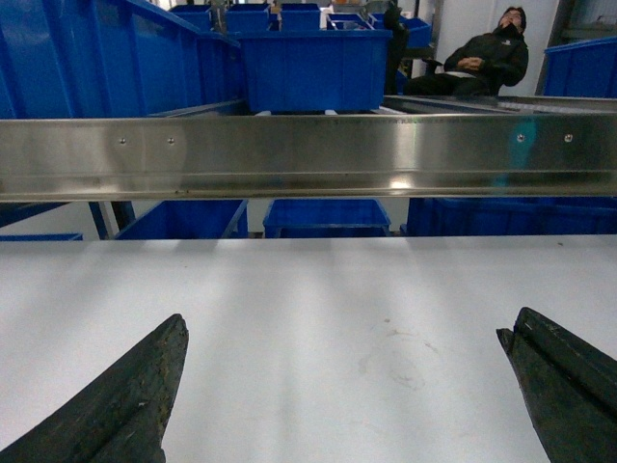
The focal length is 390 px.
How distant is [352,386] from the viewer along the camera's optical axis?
341mm

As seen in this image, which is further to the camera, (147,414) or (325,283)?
(325,283)

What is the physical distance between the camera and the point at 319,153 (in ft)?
1.530

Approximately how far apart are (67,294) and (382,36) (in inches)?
30.66

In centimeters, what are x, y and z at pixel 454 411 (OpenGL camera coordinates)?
(11.2, -14.0, -31.8)

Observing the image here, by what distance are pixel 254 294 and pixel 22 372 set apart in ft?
0.752

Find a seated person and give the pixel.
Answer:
(477, 63)

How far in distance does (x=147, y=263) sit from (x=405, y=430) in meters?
0.380

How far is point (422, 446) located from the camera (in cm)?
29.4

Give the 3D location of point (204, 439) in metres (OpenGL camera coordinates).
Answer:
(-0.086, -0.152, -0.297)

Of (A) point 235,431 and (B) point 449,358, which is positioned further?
(B) point 449,358

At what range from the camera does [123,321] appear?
16.39 inches

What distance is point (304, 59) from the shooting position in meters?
0.887

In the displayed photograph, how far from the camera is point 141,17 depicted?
0.546 m

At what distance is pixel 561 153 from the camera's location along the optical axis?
0.472 meters

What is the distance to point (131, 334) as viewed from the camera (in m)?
0.400

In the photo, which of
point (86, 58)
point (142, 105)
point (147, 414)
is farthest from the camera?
point (142, 105)

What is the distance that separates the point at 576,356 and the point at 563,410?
0.59 inches
